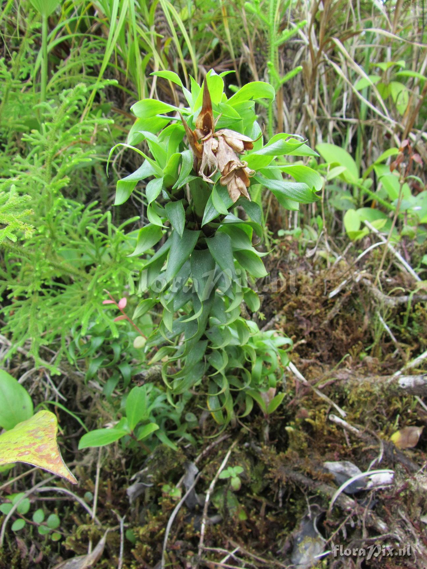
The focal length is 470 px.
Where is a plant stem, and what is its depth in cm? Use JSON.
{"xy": [44, 59], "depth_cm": 76.6}
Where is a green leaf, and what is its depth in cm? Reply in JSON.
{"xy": [288, 190], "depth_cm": 45.8}
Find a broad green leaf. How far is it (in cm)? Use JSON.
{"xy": [272, 150], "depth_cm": 44.3}
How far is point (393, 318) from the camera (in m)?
0.85
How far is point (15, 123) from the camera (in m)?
0.81
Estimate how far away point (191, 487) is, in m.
0.66
